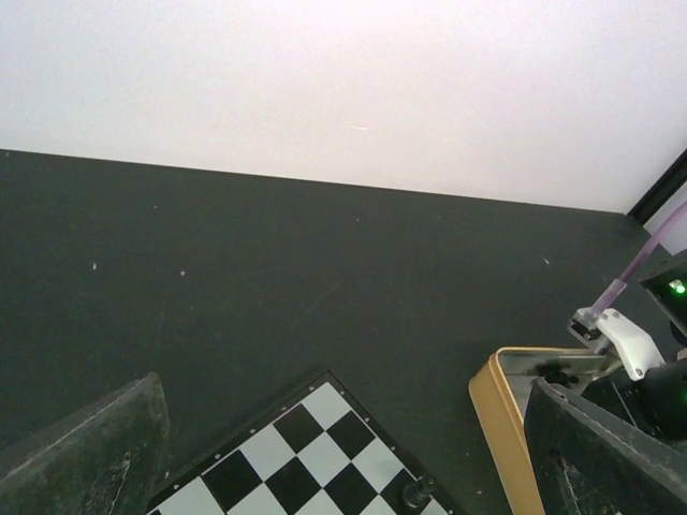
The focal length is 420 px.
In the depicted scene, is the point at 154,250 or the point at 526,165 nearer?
the point at 154,250

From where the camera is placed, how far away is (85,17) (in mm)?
453

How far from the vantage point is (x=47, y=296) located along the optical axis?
0.39 m

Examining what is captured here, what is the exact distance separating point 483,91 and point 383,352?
16.36 inches

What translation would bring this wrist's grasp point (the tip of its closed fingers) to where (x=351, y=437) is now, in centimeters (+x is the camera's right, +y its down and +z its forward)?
(0.5, 11.5, 25.5)

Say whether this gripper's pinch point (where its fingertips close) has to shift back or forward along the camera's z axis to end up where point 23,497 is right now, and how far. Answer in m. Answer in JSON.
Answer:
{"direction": "back", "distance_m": 0.040}

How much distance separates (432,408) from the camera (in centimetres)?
40.7

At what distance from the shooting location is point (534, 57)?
58.7 cm

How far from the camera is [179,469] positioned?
1.031 ft

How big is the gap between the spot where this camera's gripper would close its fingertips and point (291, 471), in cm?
26.0

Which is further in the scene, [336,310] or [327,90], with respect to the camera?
[327,90]

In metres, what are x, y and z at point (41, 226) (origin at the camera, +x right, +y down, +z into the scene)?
(-0.325, -0.036, 0.446)

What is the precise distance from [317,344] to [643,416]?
11.22 inches

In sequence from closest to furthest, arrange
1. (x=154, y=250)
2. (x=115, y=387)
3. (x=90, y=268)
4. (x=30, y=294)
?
(x=115, y=387) < (x=30, y=294) < (x=90, y=268) < (x=154, y=250)

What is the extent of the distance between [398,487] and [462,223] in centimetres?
42.7

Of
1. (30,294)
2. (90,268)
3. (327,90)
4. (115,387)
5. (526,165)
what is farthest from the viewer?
(526,165)

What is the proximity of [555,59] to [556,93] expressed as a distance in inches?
2.23

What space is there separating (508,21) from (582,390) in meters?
0.47

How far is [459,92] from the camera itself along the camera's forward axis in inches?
23.82

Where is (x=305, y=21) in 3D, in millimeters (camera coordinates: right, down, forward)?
(-47, -285, 499)

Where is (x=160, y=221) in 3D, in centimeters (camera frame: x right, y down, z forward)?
(-21.8, -4.6, 49.7)

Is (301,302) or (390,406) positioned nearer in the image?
(390,406)

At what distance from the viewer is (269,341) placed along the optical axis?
415mm

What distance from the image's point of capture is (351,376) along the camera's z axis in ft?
1.35

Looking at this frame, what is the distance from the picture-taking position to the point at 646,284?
32.1 centimetres

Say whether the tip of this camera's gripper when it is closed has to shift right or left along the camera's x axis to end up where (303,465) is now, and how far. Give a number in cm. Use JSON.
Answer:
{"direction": "left", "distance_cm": 3.3}

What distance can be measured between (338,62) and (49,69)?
34.0 centimetres
